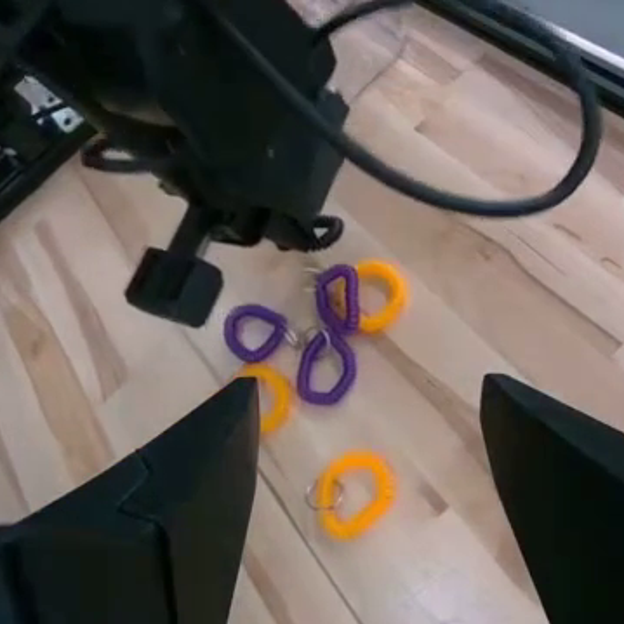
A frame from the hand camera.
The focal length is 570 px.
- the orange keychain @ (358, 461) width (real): 5.6 cm
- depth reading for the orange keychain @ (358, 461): 37.3 cm
